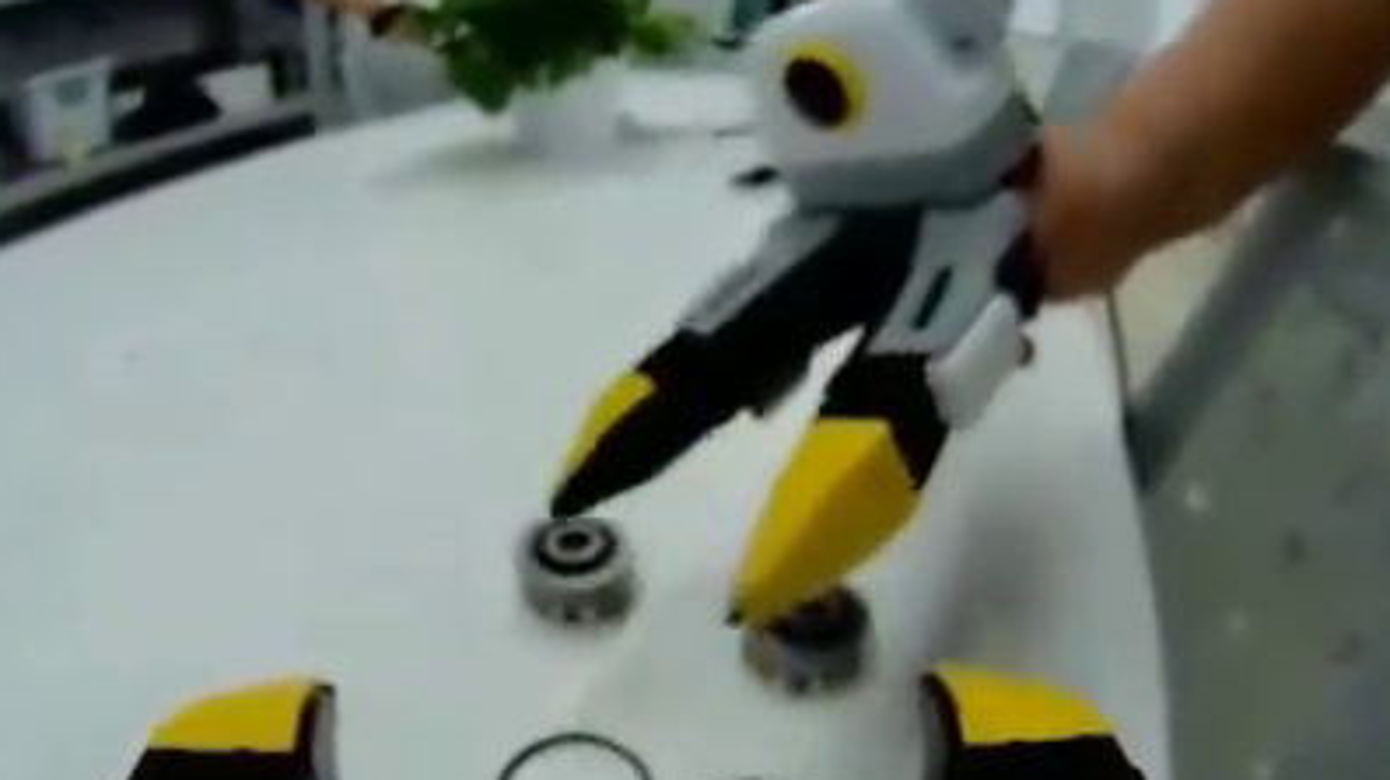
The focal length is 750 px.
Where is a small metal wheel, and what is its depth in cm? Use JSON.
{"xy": [575, 568], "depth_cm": 24.2}
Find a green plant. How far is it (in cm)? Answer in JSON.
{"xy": [530, 15], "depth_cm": 81.8}
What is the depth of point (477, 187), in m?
0.806
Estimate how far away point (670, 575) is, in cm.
26.3
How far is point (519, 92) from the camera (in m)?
0.894
